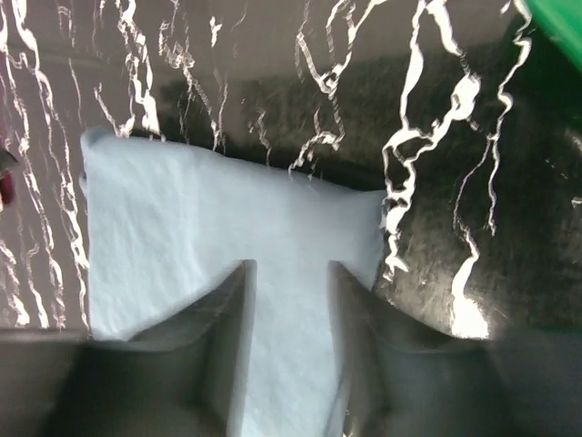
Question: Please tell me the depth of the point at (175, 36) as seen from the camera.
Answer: Maybe 24.6 cm.

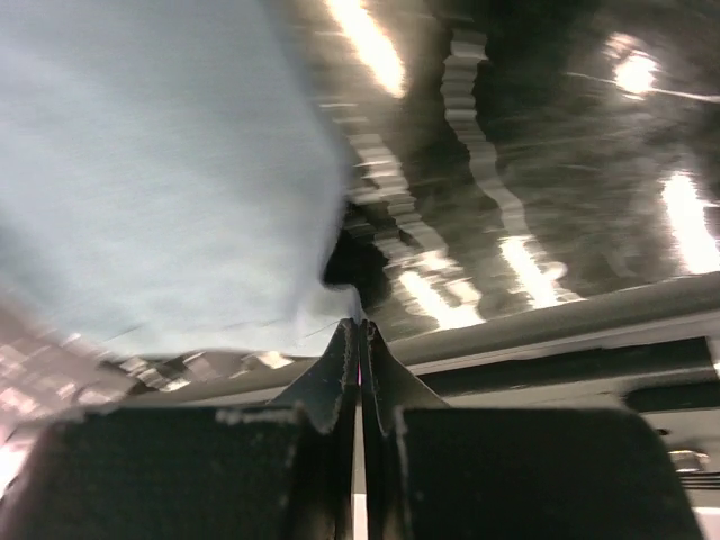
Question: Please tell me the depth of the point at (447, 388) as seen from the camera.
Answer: Maybe 20.1 cm.

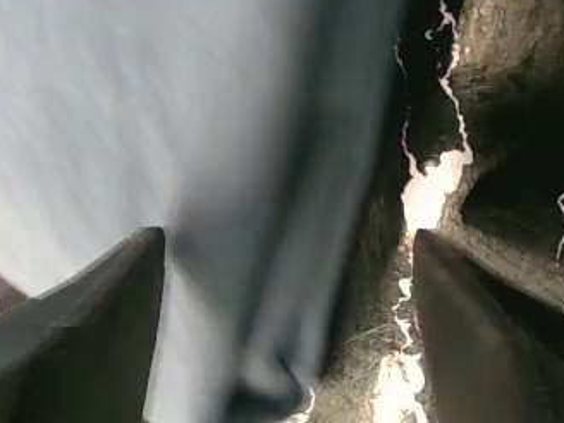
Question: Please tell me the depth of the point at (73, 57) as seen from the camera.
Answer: Maybe 19.0 cm.

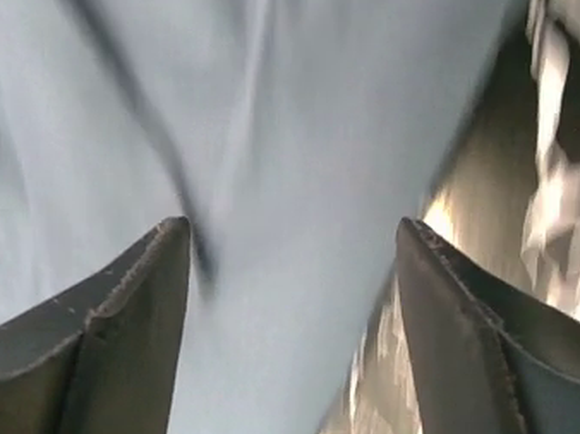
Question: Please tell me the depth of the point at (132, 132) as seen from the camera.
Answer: Maybe 26.5 cm.

